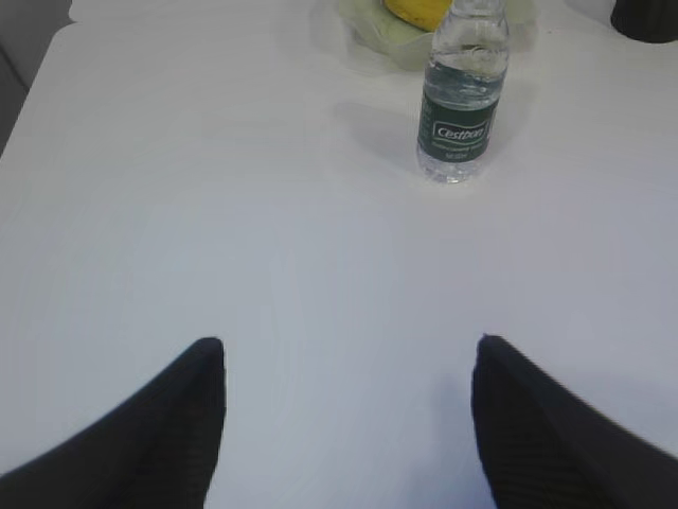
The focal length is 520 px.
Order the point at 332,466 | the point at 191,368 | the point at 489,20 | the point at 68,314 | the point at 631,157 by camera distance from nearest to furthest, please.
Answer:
the point at 191,368 → the point at 332,466 → the point at 489,20 → the point at 68,314 → the point at 631,157

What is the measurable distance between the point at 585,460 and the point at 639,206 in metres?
0.409

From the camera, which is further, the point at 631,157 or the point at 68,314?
the point at 631,157

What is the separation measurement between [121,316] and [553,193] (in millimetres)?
353

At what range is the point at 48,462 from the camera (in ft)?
0.235

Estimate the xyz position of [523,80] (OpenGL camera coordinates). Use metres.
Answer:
(0.185, 0.157, -0.527)

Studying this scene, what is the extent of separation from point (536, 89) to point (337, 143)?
20.7 cm

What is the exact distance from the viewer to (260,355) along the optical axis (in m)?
0.358

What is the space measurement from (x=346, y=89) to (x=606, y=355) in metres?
0.338

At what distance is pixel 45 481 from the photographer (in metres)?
0.067

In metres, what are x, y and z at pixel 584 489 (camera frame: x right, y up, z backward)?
(0.033, -0.034, -0.070)

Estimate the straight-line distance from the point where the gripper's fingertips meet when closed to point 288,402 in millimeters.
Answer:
232

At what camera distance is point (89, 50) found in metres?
0.600

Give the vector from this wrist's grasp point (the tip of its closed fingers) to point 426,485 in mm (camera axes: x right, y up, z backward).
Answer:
(48, -112, -184)

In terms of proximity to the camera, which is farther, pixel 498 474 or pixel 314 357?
pixel 314 357

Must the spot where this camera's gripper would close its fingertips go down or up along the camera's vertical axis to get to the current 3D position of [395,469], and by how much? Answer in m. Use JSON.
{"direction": "down", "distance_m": 0.105}

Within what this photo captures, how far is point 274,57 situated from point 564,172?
0.322 m

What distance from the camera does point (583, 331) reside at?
357 mm

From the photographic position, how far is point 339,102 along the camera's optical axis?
1.707 feet

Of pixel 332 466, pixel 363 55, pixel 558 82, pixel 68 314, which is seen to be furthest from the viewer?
pixel 363 55

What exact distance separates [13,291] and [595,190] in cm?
46.9

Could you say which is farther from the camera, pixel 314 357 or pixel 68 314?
pixel 68 314

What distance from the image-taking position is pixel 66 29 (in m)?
0.630

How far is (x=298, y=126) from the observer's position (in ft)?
1.645

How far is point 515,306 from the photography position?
37.1 cm

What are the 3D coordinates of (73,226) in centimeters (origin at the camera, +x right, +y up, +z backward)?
(-22.1, 0.9, -43.8)

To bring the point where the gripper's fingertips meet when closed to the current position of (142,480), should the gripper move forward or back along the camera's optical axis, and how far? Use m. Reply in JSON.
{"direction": "back", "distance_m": 0.045}
